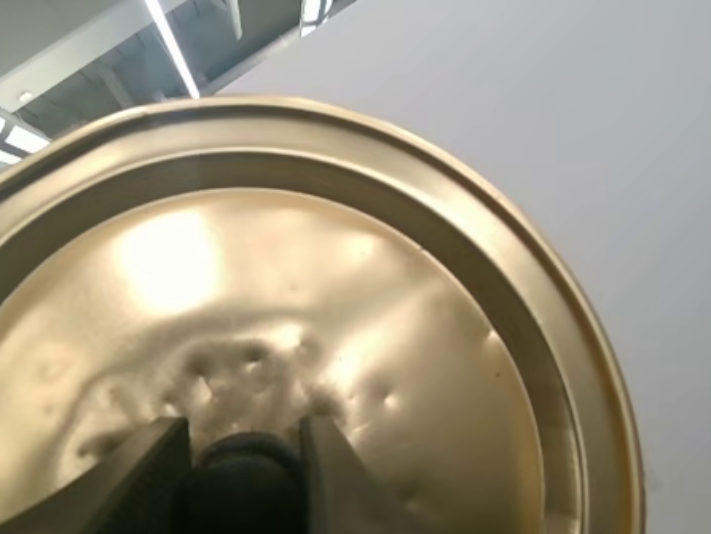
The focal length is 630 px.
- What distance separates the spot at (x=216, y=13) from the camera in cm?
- 360 centimetres
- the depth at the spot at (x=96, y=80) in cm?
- 349 centimetres
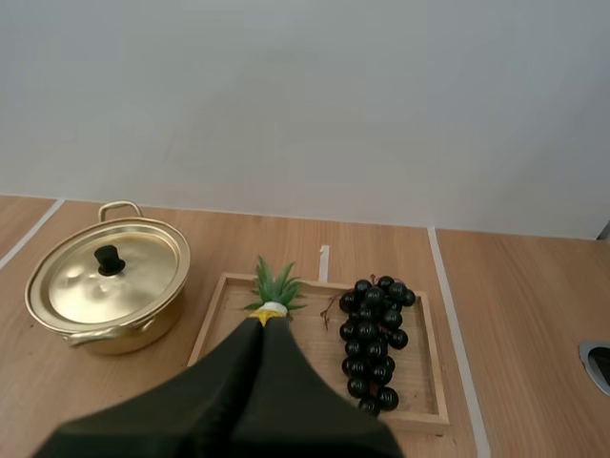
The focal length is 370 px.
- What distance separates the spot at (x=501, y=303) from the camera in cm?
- 48 centimetres
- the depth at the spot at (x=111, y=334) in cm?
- 34 centimetres
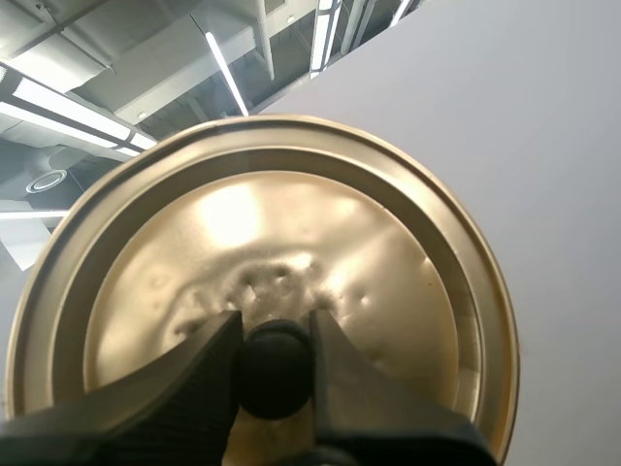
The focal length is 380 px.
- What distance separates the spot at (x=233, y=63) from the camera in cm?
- 349 centimetres
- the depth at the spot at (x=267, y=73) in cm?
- 366 centimetres
